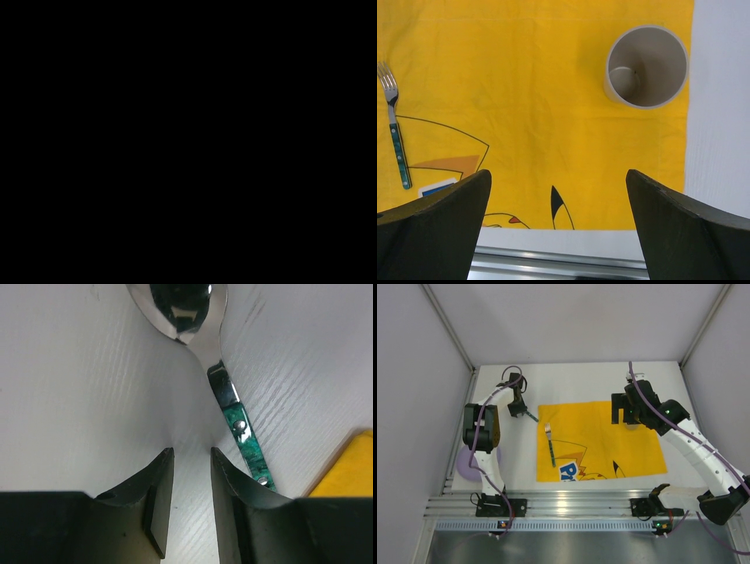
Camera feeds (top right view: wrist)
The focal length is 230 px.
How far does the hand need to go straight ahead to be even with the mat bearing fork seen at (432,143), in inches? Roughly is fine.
7 in
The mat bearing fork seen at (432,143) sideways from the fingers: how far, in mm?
221 mm to the left
